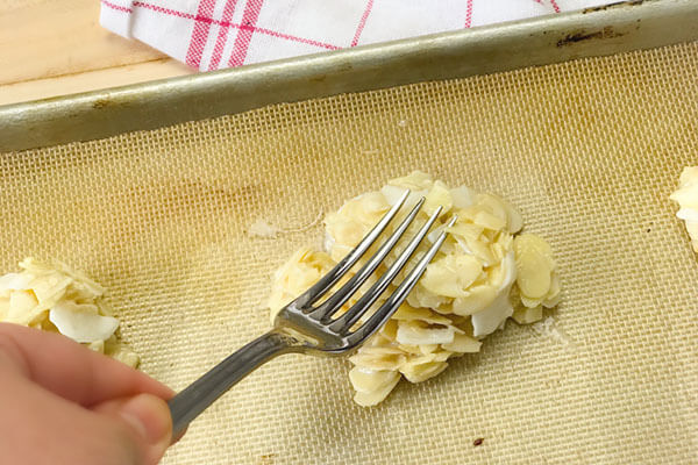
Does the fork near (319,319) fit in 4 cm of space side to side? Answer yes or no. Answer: Yes.
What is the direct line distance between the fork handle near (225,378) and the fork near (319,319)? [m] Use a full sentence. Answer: In the real scene, the fork handle near (225,378) and the fork near (319,319) are separated by 0.036 m, point to point.
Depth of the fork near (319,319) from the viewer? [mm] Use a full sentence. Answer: Looking through the camera, the fork near (319,319) is about 302 mm away.
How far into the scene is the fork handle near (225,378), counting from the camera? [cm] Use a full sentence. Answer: The camera sees the fork handle near (225,378) at a depth of 28.0 cm.
